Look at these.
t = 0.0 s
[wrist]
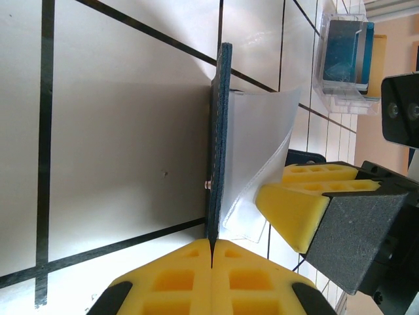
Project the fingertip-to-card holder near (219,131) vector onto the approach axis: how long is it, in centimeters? 1.9 centimeters.
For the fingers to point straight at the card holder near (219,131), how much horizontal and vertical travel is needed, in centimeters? Move 0.3 centimeters to the right and 4.0 centimeters up.
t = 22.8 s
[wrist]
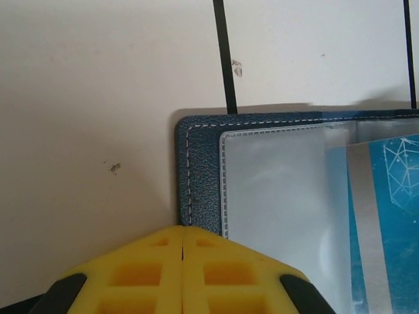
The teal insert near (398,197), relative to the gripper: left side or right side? Right!
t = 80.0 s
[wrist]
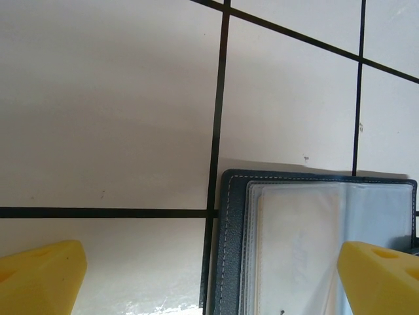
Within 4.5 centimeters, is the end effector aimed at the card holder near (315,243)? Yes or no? No
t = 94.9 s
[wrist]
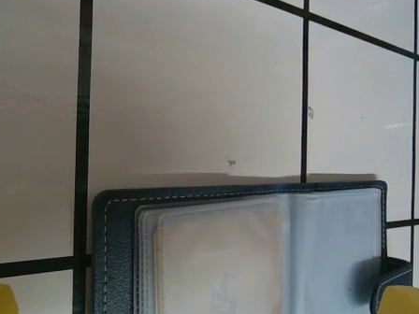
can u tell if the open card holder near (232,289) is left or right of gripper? Confirmed: right.
